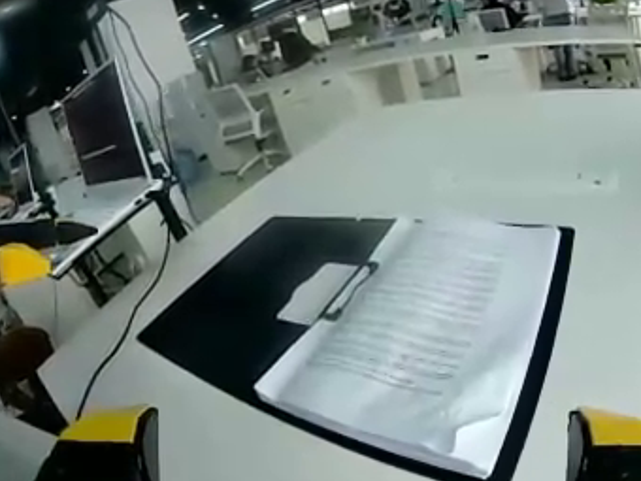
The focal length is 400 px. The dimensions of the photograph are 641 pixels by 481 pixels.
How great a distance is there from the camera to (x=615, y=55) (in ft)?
9.18

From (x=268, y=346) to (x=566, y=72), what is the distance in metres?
4.53

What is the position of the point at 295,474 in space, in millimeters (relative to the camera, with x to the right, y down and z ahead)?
(-22, 177, 265)

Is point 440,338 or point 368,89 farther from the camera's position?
point 368,89

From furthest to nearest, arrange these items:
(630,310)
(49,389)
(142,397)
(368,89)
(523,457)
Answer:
(368,89) > (49,389) > (142,397) > (630,310) > (523,457)

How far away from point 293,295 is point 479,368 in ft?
0.83

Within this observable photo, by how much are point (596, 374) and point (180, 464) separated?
0.36m

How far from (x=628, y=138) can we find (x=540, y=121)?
8.42 inches

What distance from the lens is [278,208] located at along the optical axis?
2.415 feet

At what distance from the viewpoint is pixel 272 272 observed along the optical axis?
53.9cm

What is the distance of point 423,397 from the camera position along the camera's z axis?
0.27m

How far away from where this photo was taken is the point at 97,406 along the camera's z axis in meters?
0.40

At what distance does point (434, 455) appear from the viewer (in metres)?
0.23

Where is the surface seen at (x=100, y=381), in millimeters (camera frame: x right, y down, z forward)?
(-291, 182, 443)

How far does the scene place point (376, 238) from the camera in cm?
52.4

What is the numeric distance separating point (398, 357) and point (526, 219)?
0.26 m

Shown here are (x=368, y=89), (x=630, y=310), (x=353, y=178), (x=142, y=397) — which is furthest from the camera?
(x=368, y=89)

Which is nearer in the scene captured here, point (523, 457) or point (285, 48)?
point (523, 457)

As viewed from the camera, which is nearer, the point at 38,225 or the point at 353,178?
the point at 38,225

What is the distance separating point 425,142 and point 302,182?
0.27m

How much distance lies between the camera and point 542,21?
344.9 cm

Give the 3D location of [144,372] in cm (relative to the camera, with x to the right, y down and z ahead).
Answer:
(-21.6, 15.8, 43.2)

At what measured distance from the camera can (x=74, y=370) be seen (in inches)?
19.10
